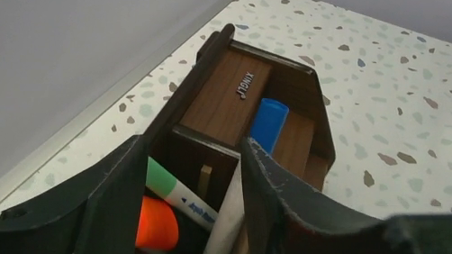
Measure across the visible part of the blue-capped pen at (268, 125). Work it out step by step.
True size: about 1.5 cm
Edge pixels: (254, 120), (281, 130)
Apparent size = sqrt((281 - 254)^2 + (130 - 120)^2) = 29 px
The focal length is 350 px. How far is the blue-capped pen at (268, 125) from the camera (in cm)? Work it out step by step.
Depth = focal length * true size / apparent size = 350 * 1.5 / 29 = 18.1 cm
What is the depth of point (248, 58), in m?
0.279
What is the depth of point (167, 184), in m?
0.184
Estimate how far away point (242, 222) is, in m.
0.184
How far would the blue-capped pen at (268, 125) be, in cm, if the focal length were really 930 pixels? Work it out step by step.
Depth = focal length * true size / apparent size = 930 * 1.5 / 29 = 48.1 cm
